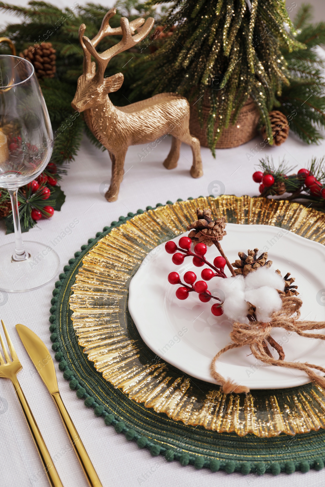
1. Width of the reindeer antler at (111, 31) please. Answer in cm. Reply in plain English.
For the reindeer antler at (111, 31), the width is 3.7 cm.
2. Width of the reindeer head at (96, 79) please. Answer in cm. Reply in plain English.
For the reindeer head at (96, 79), the width is 5.9 cm.
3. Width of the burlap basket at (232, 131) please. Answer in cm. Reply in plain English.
For the burlap basket at (232, 131), the width is 8.7 cm.
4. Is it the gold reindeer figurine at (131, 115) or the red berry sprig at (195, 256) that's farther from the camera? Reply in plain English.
Of the gold reindeer figurine at (131, 115) and the red berry sprig at (195, 256), the camera is farther from the gold reindeer figurine.
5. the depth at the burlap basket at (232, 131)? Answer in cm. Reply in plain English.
The range from the camera to the burlap basket at (232, 131) is 85.8 cm.
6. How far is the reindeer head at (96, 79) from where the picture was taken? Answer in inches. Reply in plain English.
The reindeer head at (96, 79) lies at roughly 27.4 in from the camera.
